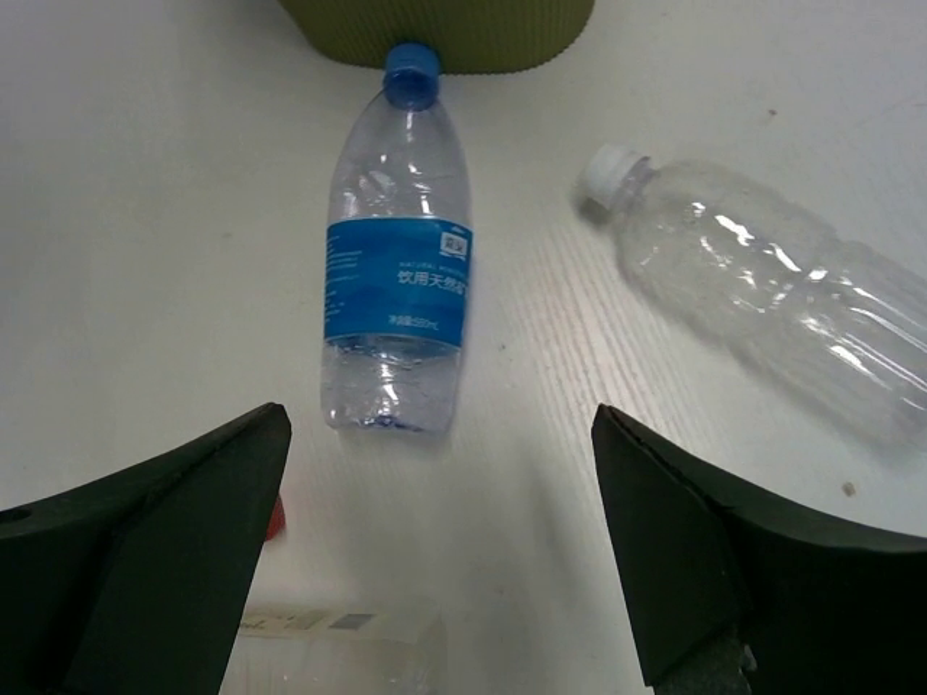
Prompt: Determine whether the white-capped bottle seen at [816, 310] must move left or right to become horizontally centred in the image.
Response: left

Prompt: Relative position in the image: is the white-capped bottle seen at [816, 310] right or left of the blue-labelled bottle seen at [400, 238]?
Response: right

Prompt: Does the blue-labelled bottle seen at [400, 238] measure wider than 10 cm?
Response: no

